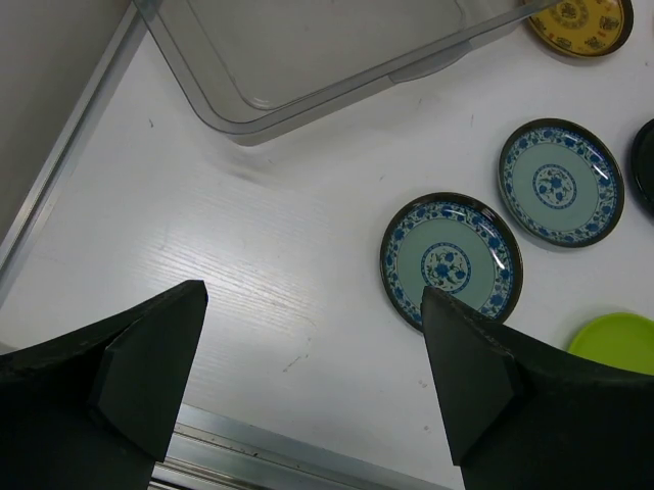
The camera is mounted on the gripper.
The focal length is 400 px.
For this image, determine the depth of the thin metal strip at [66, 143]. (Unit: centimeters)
About 39.4 centimeters.
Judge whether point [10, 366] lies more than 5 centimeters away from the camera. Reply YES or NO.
YES.
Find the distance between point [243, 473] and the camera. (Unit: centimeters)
About 35.5 centimeters.
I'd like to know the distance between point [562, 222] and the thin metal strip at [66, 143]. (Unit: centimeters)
About 52.6 centimeters.
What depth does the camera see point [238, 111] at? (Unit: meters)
About 0.420 meters.
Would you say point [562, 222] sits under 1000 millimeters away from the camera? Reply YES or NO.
YES.
